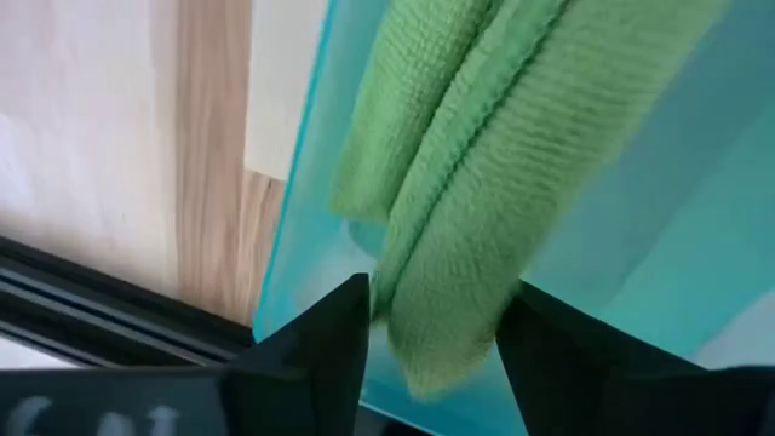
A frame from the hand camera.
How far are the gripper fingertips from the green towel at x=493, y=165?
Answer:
It's 43 millimeters.
